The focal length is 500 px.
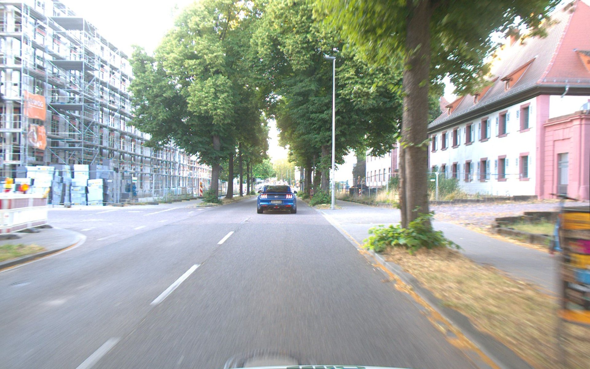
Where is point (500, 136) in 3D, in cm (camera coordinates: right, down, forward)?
(1413, -302, 3503)

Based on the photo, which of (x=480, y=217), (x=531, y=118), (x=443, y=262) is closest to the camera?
(x=443, y=262)

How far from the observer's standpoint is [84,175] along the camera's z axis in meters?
34.8

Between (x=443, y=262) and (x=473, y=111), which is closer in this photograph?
(x=443, y=262)

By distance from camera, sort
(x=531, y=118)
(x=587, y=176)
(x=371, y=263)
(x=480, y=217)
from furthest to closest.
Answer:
(x=531, y=118) > (x=587, y=176) > (x=480, y=217) > (x=371, y=263)

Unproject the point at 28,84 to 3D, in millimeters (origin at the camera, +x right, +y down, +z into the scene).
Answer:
(-18012, -6133, 32873)

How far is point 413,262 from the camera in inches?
336

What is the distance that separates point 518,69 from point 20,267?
34.0 meters

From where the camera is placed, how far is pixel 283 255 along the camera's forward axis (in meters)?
10.0

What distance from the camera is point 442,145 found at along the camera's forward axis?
48056 millimetres

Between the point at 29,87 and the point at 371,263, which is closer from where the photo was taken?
the point at 371,263

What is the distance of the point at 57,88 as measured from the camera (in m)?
39.1

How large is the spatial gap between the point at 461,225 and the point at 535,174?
1645cm

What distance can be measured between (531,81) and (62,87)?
34866 millimetres

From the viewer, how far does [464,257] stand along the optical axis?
8.88 metres

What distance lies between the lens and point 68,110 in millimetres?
38872

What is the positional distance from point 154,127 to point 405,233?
3072cm

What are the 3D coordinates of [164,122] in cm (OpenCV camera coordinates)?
(-1028, -427, 3776)

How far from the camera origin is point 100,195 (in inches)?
1352

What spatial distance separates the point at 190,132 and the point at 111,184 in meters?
7.31

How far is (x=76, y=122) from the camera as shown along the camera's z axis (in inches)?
1739

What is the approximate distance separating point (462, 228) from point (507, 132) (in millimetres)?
20992

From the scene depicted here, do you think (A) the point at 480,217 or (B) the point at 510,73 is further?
(B) the point at 510,73
